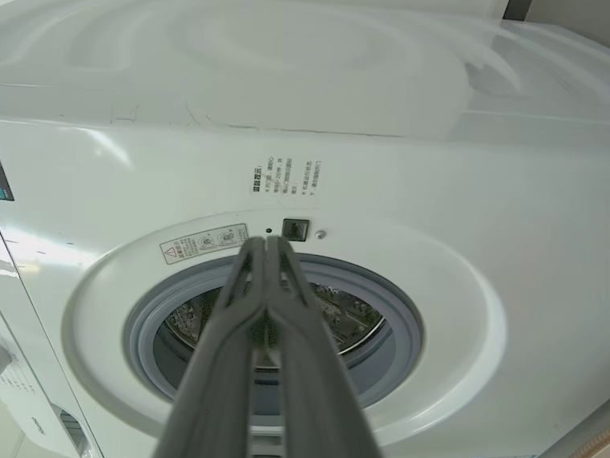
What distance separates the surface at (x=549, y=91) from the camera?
It's about 398 millimeters away.

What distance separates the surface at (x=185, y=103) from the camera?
It's about 276 millimeters away.

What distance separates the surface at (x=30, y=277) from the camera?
It's about 326 millimeters away.

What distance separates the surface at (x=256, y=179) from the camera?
It's about 280 millimeters away.

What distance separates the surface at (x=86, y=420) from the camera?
It's about 501 millimeters away.

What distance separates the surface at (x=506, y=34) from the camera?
It's about 625 millimeters away.

